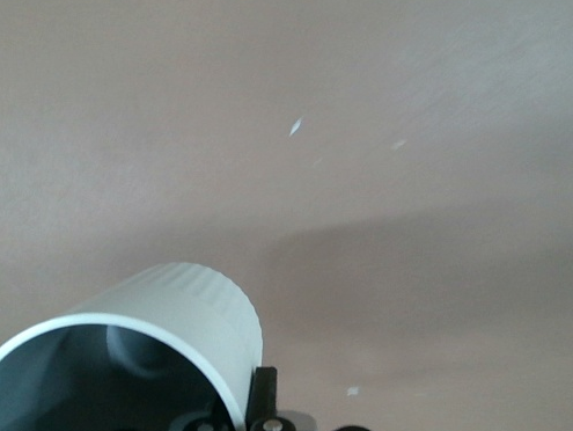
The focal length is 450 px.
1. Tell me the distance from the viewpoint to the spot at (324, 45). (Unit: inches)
Roughly 11 inches from the viewpoint.
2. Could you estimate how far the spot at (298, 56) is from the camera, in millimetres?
The depth is 278 millimetres.
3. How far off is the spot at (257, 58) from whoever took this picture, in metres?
Close to 0.28 metres.
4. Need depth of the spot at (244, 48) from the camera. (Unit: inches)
Approximately 11 inches.
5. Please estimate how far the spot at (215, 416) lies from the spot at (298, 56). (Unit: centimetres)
Somewhere around 22 centimetres.
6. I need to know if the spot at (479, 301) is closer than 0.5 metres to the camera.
Yep.
